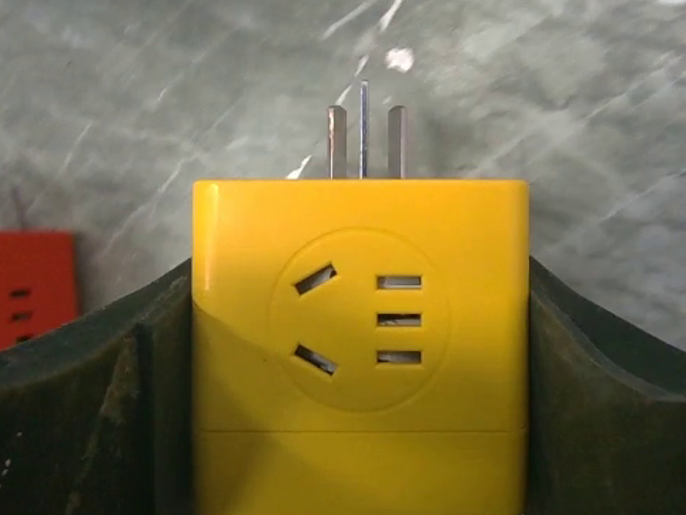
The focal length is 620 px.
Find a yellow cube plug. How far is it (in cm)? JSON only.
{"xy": [361, 273], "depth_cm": 10.4}
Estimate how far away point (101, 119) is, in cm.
19.1
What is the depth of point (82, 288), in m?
0.197
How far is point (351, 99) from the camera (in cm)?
17.2
